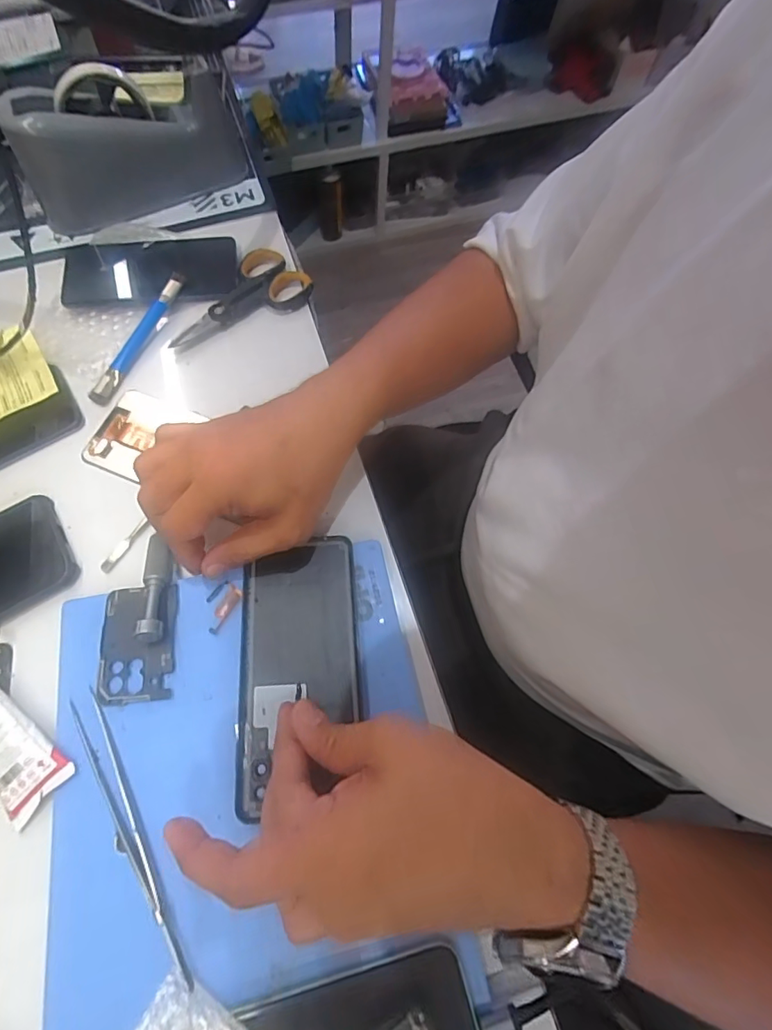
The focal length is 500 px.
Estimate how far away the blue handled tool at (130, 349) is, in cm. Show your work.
Edges: (182, 279), (95, 403)
Physical size parallel to the image plane ≈ 13.2 cm
Size in the image = √((182 - 95)² + (403 - 279)²) = 151 px
Depth = focal length · physical size / size in the image = 500 · 13.2 / 151 = 43.7 cm
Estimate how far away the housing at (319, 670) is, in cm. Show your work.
Edges: (261, 559), (255, 824)
Physical size parallel to the image plane ≈ 16.9 cm
Size in the image = √((261 - 255)² + (824 - 559)²) = 265 px
Depth = focal length · physical size / size in the image = 500 · 16.9 / 265 = 31.9 cm
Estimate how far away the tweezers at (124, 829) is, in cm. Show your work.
Edges: (70, 700), (189, 990)
Physical size parallel to the image plane ≈ 17.4 cm
Size in the image = √((189 - 70)² + (990 - 700)²) = 313 px
Depth = focal length · physical size / size in the image = 500 · 17.4 / 313 = 27.8 cm
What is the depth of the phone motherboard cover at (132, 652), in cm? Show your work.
Edges: (140, 586), (134, 703)
Physical size parallel to the image plane ≈ 7.5 cm
Size in the image = √((140 - 134)² + (703 - 586)²) = 117 px
Depth = focal length · physical size / size in the image = 500 · 7.5 / 117 = 32.1 cm
